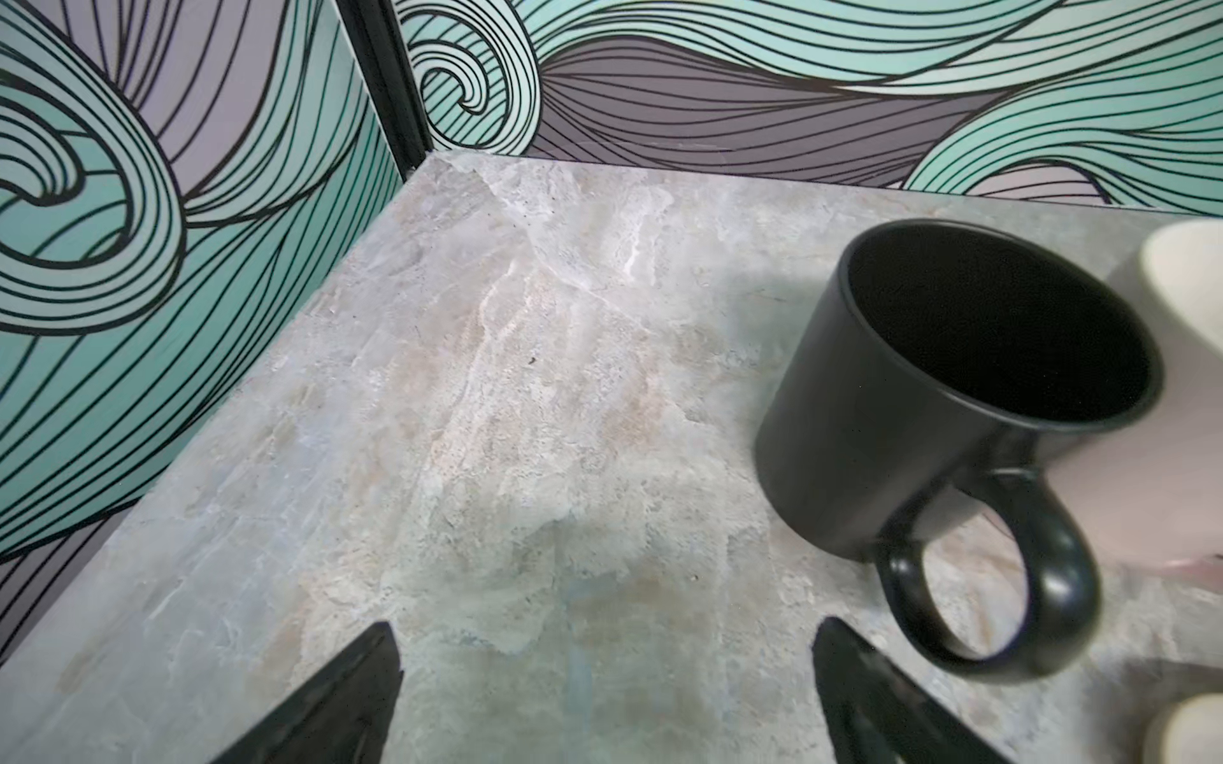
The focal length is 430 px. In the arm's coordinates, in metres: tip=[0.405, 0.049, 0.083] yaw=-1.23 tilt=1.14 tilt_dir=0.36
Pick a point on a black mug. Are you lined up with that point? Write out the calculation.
Black mug: at (970, 356)
Going straight down, the gripper lands at: (609, 689)
Gap right in the image ≈ 0.147 m
Gap up in the image ≈ 0.097 m
Image right, in the arm's axes = (cos(yaw), sin(yaw)) = (cos(-1.23), sin(-1.23)) = (0.334, -0.942)
Image up, in the arm's axes = (-sin(yaw), cos(yaw)) = (0.942, 0.334)
Move = gap right * image right + gap up * image up = 0.147 * (0.334, -0.942) + 0.097 * (0.942, 0.334) = (0.140, -0.106) m
Goal = tip + move = (0.405, 0.049) + (0.140, -0.106) = (0.545, -0.057) m
Length of the move = sqrt(0.140^2 + (-0.106)^2) = 0.176 m
Lined up (within 0.02 m)? 0.176 >= 0.02, so no
